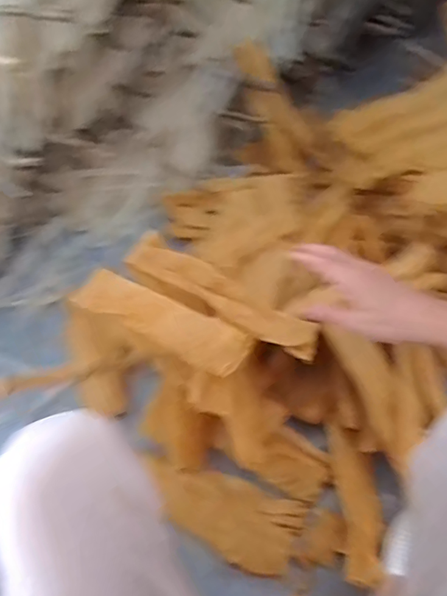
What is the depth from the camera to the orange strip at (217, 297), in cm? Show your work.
Opposite edges: (133, 248), (314, 355)
True span across the view ≈ 34.2 cm
Span in pixels = sqrt((314 - 133)^2 + (355 - 248)^2) = 210 px
Focal length ≈ 480 px
Depth = focal length * true span / span in pixels = 480 * 34.2 / 210 = 78.2 cm
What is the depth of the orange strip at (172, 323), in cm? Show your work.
Opposite edges: (77, 289), (242, 361)
True span across the view ≈ 26.9 cm
Span in pixels = sqrt((242 - 77)^2 + (361 - 289)^2) = 180 px
Depth = focal length * true span / span in pixels = 480 * 26.9 / 180 = 71.7 cm
